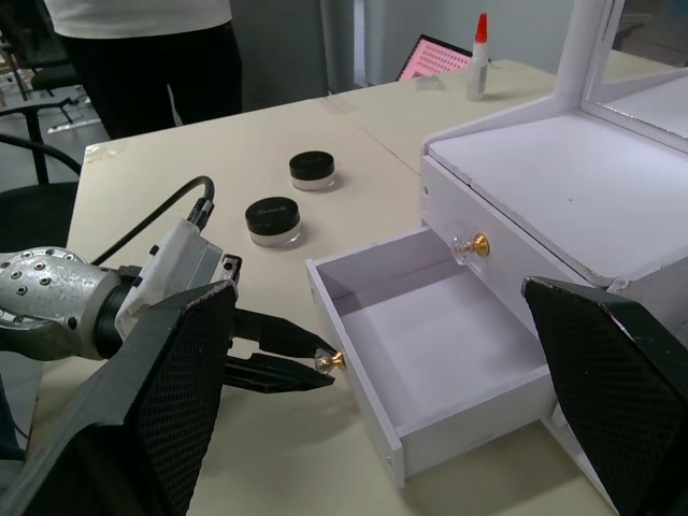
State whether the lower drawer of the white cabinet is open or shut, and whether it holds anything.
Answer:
The lower drawer is open and looks empty.
Is the person seen at (x=141, y=44) or is point (x=489, y=94) the farther one from the camera?
Answer:
person seen at (x=141, y=44)
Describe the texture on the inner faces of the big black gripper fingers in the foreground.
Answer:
fine grid-like mesh texture
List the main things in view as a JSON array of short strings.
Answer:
["robot arm", "black gripper fingers", "white cabinet with drawers", "clear and gold knobs", "two small jars with black lids", "bottle with red cap", "table", "person", "chair", "mirror"]
